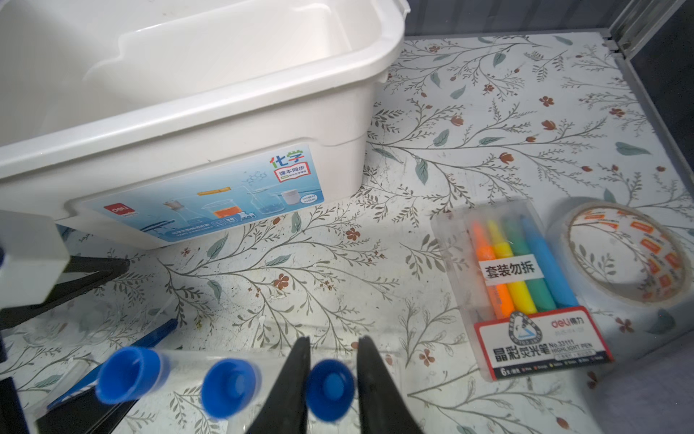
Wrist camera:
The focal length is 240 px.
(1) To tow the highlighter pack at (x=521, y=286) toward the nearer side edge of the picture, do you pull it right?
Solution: yes
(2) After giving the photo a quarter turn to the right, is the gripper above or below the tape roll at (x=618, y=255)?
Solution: above
